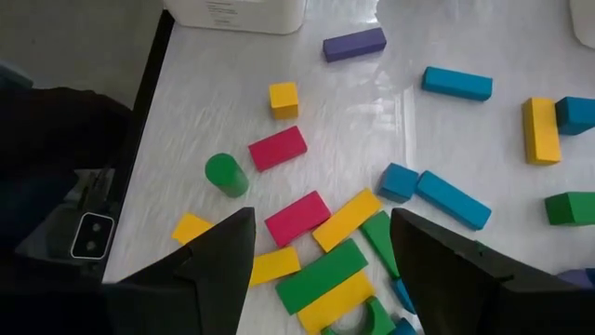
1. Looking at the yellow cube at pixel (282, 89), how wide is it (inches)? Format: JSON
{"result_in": 1.2}
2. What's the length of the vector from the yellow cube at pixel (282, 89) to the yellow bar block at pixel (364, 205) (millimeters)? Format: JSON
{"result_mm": 154}
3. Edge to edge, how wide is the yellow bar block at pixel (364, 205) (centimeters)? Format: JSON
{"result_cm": 2.4}
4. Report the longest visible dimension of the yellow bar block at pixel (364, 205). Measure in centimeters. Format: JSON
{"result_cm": 7.6}
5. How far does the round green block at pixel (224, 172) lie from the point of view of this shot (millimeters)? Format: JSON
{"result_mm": 277}
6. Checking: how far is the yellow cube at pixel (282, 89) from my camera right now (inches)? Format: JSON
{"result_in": 13.3}
